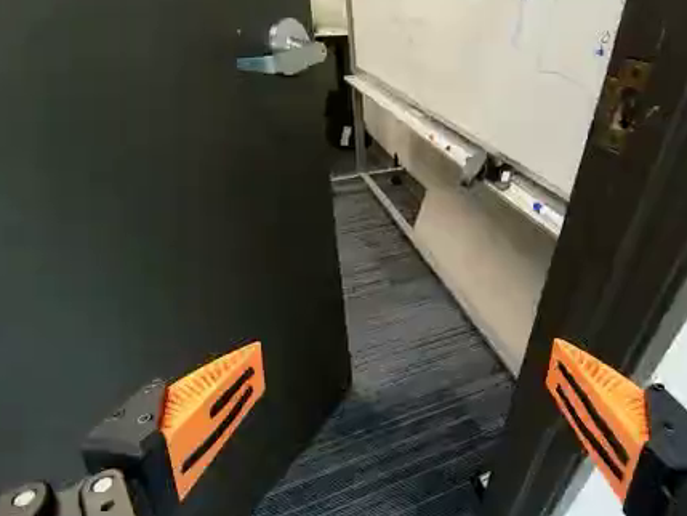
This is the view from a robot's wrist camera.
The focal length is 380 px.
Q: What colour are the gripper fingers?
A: The gripper fingers are orange.
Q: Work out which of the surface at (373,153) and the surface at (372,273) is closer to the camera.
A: surface at (372,273)
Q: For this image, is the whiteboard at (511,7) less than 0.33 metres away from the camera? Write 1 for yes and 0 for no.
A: 0
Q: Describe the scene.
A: A dark door with a metal lever handle stands partly open, showing a room with a carpeted floor. Inside is a whiteboard on a frame, with a few items on its ledge. Two gripper fingers reach in from the lower left and lower right.
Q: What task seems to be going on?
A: The gripper seems to be opening a door or going through a doorway.
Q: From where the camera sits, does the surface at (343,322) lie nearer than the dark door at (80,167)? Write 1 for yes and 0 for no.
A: 0
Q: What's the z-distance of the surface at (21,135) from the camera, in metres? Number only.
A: 0.451
